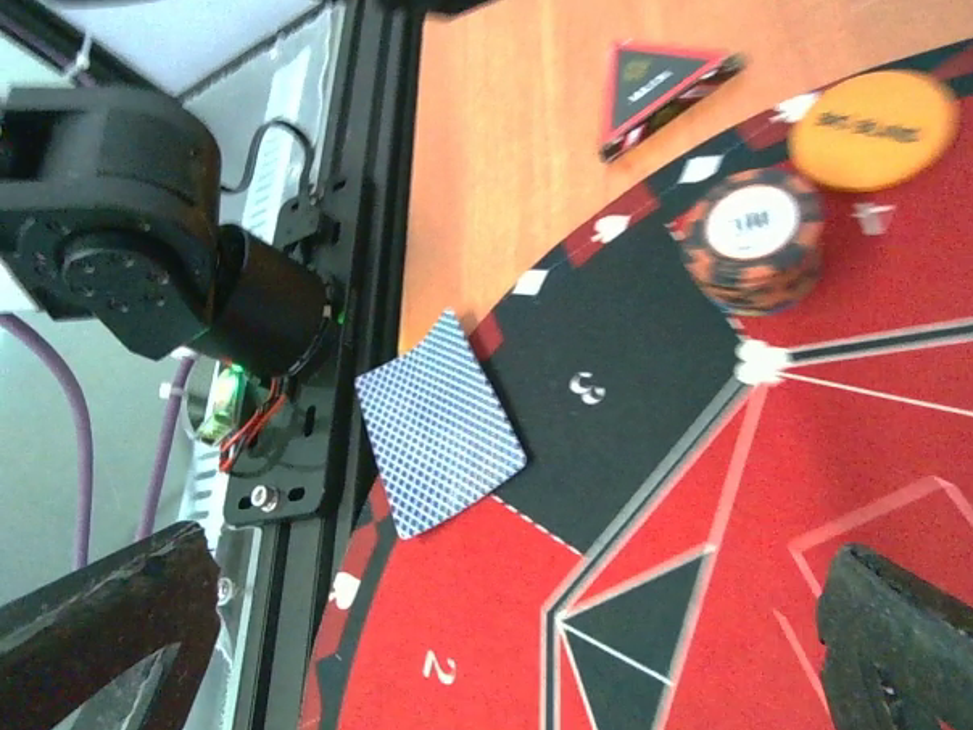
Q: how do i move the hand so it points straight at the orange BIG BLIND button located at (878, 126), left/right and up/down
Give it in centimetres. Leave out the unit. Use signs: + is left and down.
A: [-12.3, -4.0]
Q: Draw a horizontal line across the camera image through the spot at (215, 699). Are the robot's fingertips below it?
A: no
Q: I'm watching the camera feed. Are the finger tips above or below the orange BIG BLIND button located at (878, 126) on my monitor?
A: below
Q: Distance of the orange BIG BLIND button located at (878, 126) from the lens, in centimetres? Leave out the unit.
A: 21.8
